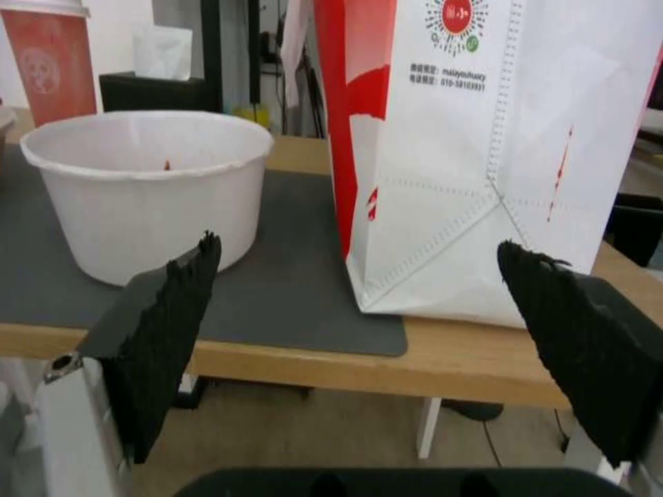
Please tell me whether pixel x=469, y=25 or pixel x=179, y=463 is farther from the camera.
(A) pixel x=469, y=25 (B) pixel x=179, y=463
B
Estimate the camera's range to pixel x=651, y=293.
(A) 19.4 centimetres (B) 82.5 centimetres (C) 9.4 centimetres (D) 40.0 centimetres
D
Which object, pixel x=349, y=437 or pixel x=447, y=302, has more distance to the camera?
(A) pixel x=349, y=437 (B) pixel x=447, y=302
A
Need depth of pixel x=301, y=342 from the camera.
(A) 28.8 centimetres (B) 59.6 centimetres (C) 123.1 centimetres (D) 254.4 centimetres
A
Is pixel x=418, y=454 less than 210 centimetres out from the lens?
(A) No (B) Yes
B
how far apart pixel x=349, y=437 and pixel x=301, y=342
(A) 46.0 centimetres (B) 22.0 centimetres (C) 96.2 centimetres
C
dist pixel x=447, y=302 to pixel x=179, y=463?
(A) 100.4 centimetres (B) 60.3 centimetres
A
